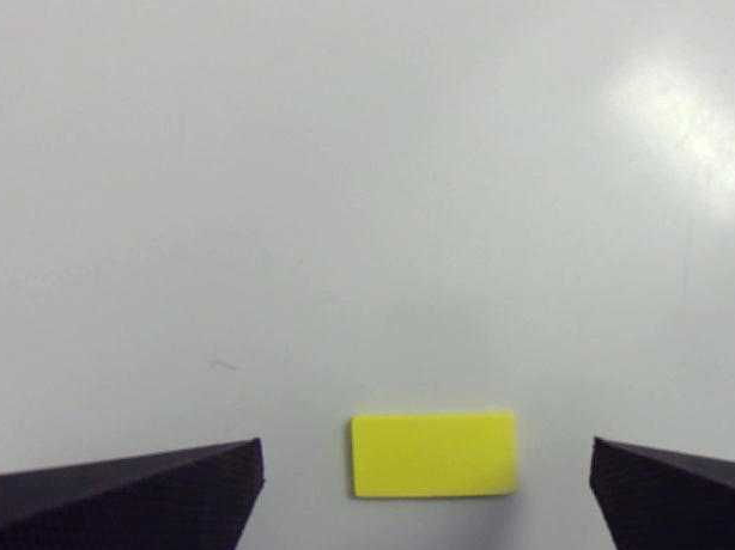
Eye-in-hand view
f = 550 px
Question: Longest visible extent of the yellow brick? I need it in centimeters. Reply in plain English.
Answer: Physically, the yellow brick is about 4.3cm in length.

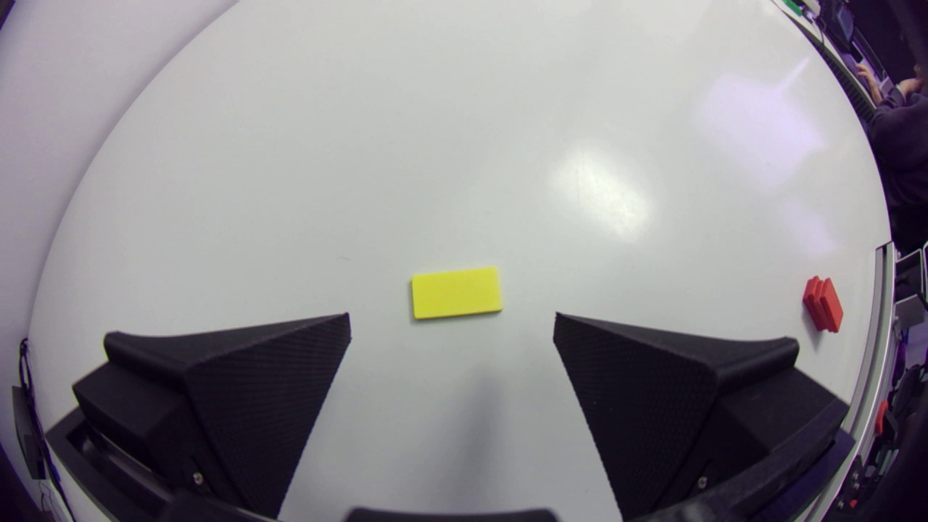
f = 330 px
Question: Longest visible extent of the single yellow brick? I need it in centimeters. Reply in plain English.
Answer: Physically, the single yellow brick is about 4.2cm in length.

